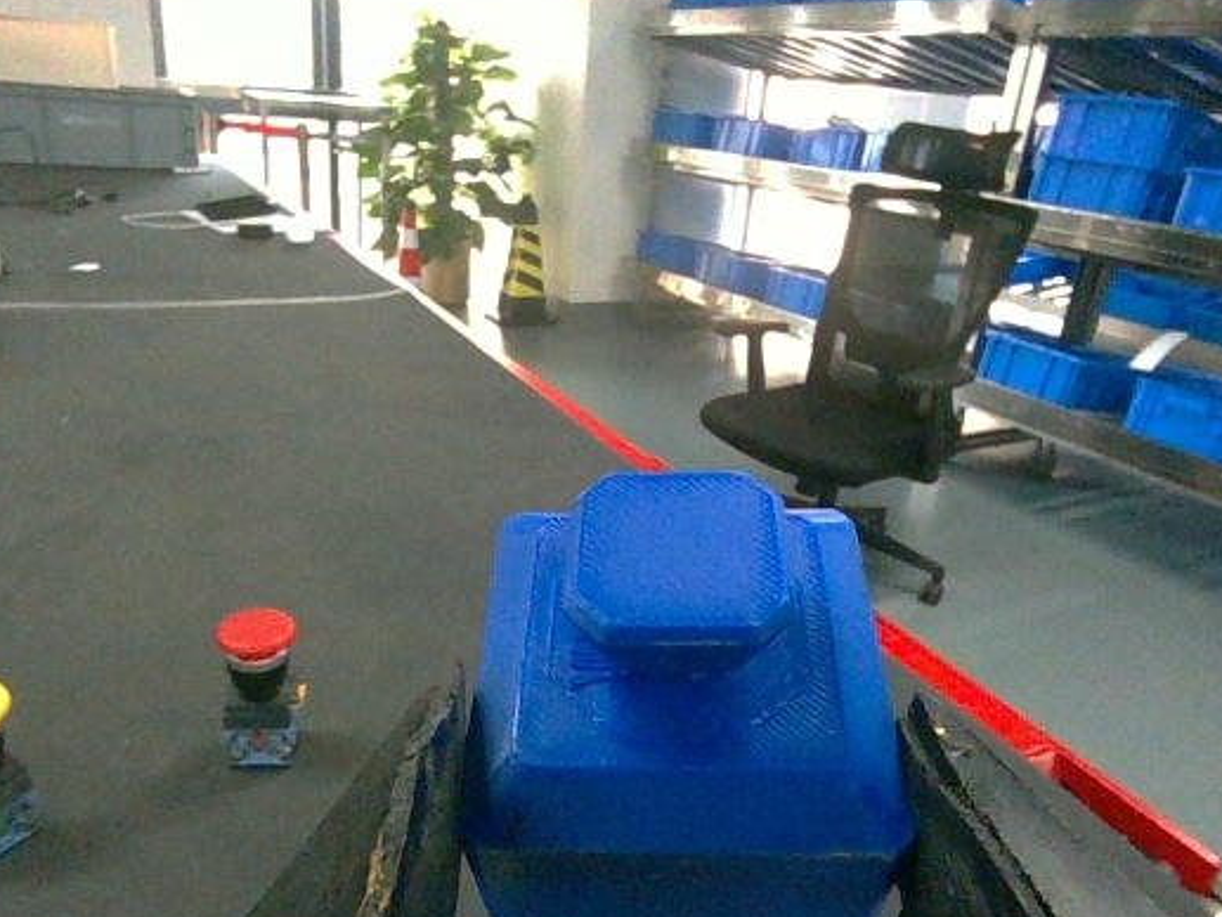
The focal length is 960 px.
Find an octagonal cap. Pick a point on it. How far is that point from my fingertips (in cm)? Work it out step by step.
Where the fingertips would meet: at (684, 731), depth ≈ 10.0 cm
Octagonal cap: at (677, 587), depth ≈ 8.4 cm
Ahead = object depth − fingertip depth = 8.4 − 10.0 = -1.6 cm
Right of the fingertips ≈ -0.2 cm
Down from the fingertips ≈ -1.6 cm
Distance = √(ahead² + right² + down²) = √((-1.6)² + (-0.2)² + (-1.6)²) = 2.3 cm
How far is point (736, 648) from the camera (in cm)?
8.2
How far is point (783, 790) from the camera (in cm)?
8.4
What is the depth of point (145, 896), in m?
0.411
